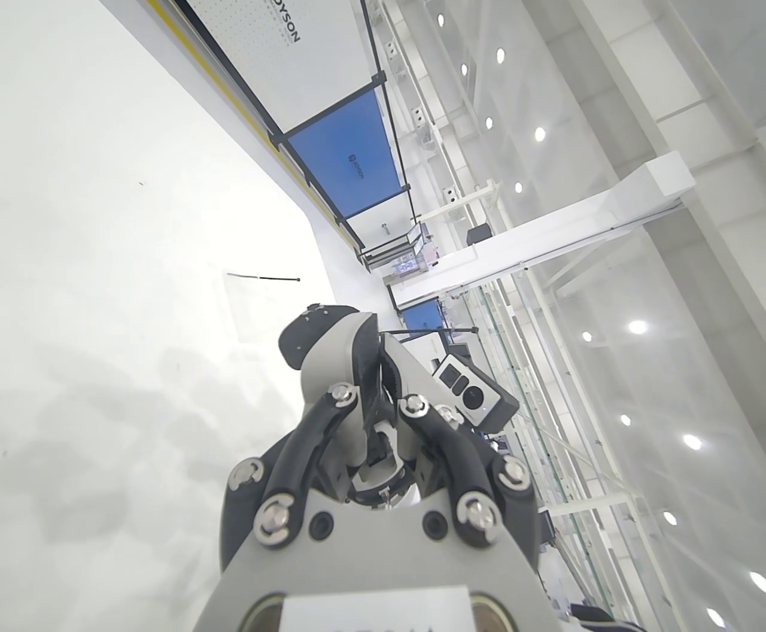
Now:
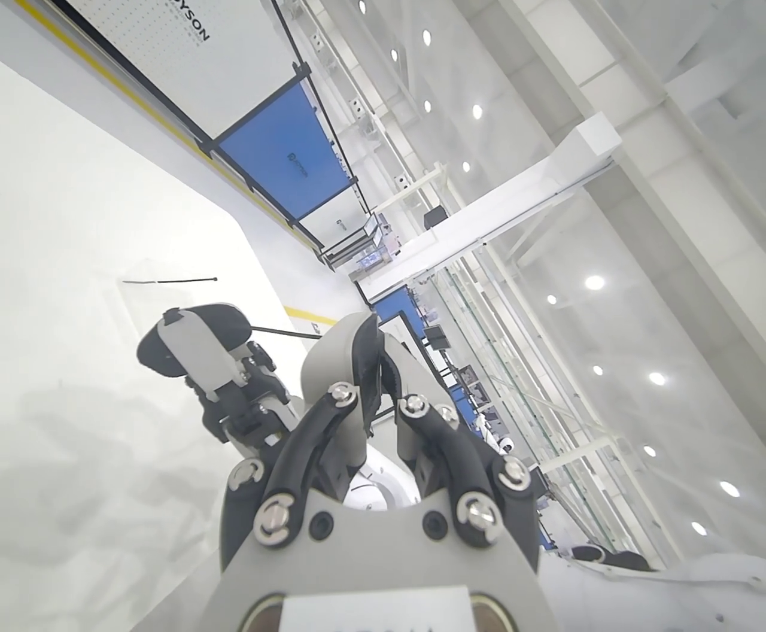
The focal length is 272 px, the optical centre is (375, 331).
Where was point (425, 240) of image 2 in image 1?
[465, 256]
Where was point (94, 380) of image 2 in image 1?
[201, 365]
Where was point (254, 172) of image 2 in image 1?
[313, 168]
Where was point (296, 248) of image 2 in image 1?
[339, 246]
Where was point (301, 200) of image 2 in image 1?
[352, 200]
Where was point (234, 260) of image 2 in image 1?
[305, 259]
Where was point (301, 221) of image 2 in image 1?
[348, 220]
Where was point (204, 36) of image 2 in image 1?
[296, 37]
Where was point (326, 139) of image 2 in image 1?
[387, 145]
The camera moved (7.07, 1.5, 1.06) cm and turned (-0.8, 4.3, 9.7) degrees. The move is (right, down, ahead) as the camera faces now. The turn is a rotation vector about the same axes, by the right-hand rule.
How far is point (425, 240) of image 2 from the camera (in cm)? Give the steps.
Match in image 1: (465, 256)
Lens distortion: small
With the camera's turn undone = (465, 256) rotated by (0.8, -4.3, -9.7) degrees = (429, 241)
Disparity in x = 429 - 425 = 4 px, too small to triangulate
Depth ~ 351.4 cm
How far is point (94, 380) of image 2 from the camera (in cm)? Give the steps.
Match in image 1: (201, 365)
Lens distortion: too large to triangulate
Depth ~ 22.9 cm
